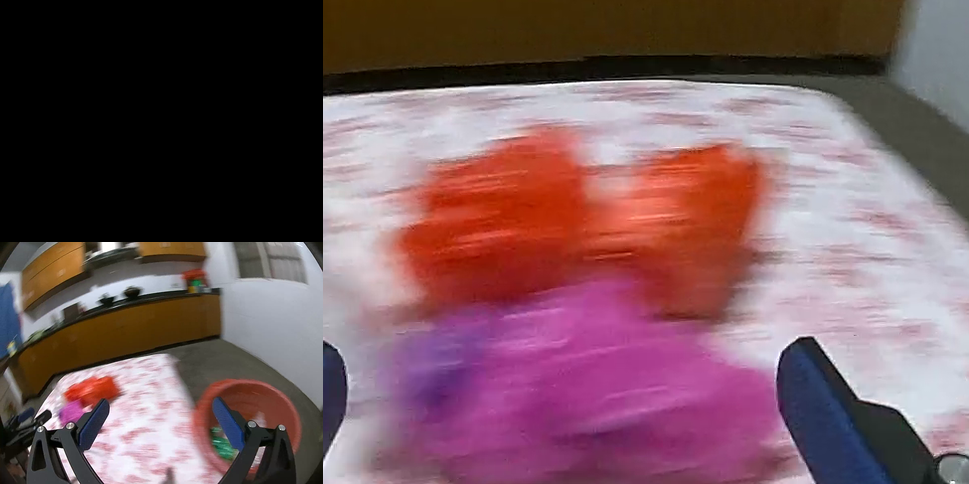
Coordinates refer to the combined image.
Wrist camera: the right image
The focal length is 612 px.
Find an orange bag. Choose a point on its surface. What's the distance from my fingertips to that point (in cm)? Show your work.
Where the fingertips would meet: at (563, 349), depth ≈ 13.1 cm
Orange bag: at (568, 223), depth ≈ 25.2 cm
Forward = object depth - fingertip depth = 25.2 - 13.1 = 12.1 cm
Right of the fingertips ≈ 0.2 cm
Down from the fingertips ≈ -2.1 cm
Straight-line distance = √(forward² + right² + down²) = √(12.1² + 0.2² + (-2.1)²) = 12.3 cm
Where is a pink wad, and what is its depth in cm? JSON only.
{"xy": [579, 402], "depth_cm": 18.3}
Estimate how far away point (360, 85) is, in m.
1.66
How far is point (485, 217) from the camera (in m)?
0.23
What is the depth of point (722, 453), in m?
0.19
